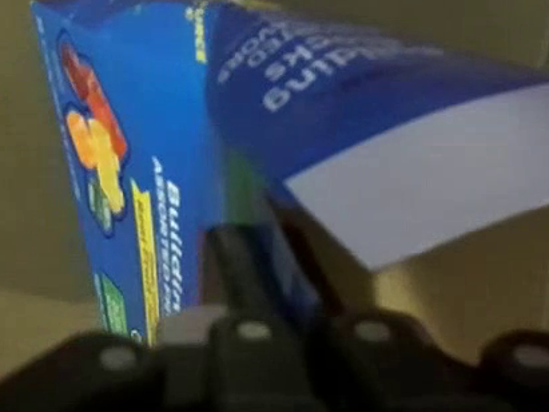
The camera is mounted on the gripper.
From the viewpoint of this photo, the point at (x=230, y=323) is 13.2 centimetres away.
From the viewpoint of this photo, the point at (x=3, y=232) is 45.3 centimetres away.
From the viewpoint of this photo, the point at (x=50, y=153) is 42.4 centimetres away.
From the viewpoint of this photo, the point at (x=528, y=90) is 16.0 centimetres away.
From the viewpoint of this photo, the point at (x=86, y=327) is 48.8 centimetres away.
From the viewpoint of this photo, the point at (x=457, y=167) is 14.8 centimetres away.
